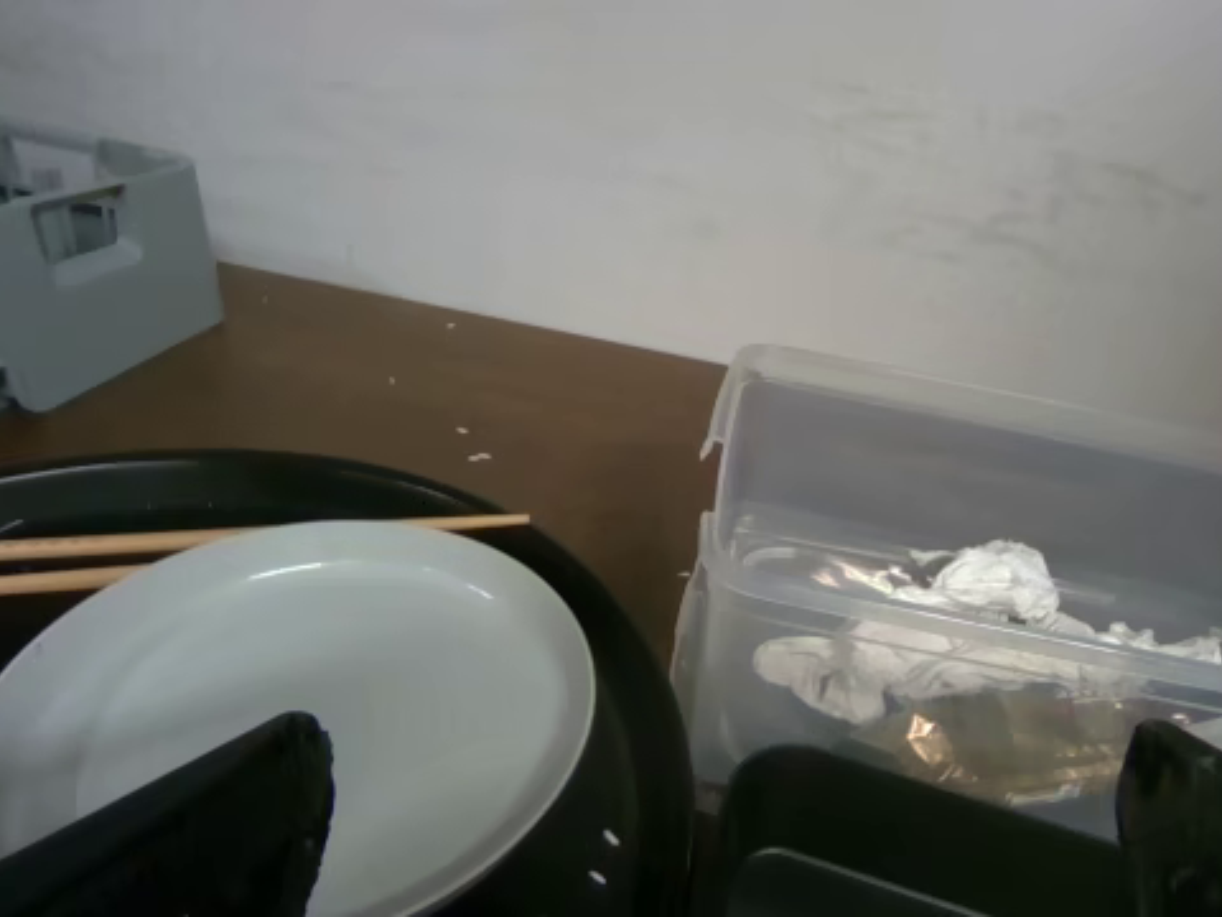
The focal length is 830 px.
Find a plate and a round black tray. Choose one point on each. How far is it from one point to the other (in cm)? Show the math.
Plate: at (380, 625), depth: about 33.1 cm
Round black tray: at (602, 862), depth: about 26.0 cm
Difference in the image plane: about 11.6 cm
Depth difference = 33.1 - 26.0 = 7.1 cm
Total distance = sqrt(difference in the image plane^2 + depth difference^2) = sqrt(11.6^2 + 7.1^2) = 13.6 cm
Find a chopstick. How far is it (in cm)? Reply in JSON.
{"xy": [154, 543], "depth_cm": 33.6}
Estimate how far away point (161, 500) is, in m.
0.375
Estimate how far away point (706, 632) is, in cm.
25.7
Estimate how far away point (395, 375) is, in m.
0.531
